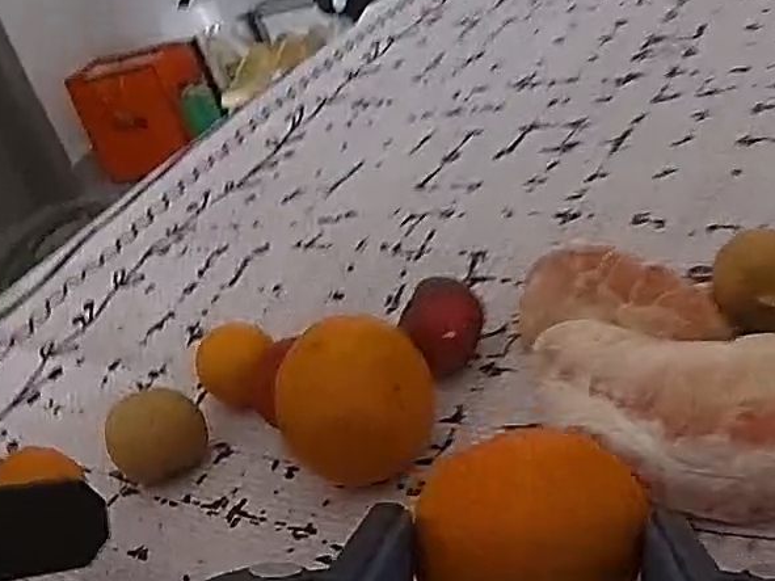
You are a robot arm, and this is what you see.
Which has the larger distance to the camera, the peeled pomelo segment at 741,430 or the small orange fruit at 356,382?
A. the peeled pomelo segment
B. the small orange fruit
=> B
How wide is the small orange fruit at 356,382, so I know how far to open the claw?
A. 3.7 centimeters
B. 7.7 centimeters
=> A
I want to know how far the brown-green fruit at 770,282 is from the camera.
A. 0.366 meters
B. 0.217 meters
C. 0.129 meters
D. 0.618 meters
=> B
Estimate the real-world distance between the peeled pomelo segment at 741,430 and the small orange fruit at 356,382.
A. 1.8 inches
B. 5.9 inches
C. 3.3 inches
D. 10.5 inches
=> C
